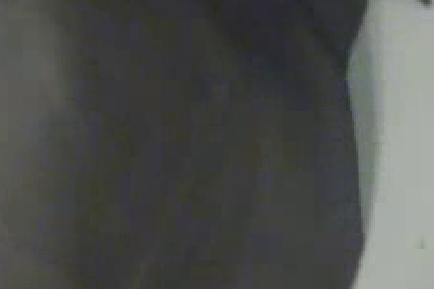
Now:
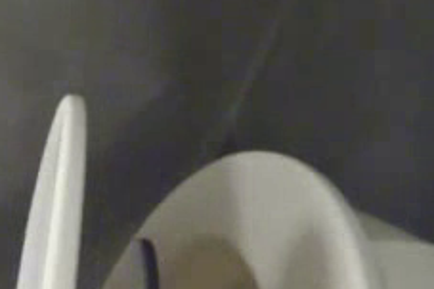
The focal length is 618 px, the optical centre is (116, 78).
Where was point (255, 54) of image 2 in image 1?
[135, 275]
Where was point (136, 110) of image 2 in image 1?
out of view
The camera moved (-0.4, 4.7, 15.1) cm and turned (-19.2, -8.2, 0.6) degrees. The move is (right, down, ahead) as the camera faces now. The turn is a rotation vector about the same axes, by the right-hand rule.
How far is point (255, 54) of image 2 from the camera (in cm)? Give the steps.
Match in image 1: (135, 275)
Lens distortion: too large to triangulate
Depth by eye ≈ 54.9 cm
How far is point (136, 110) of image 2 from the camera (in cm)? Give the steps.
Match in image 1: out of view, so can't triangulate
Depth by eye ≈ 53.4 cm
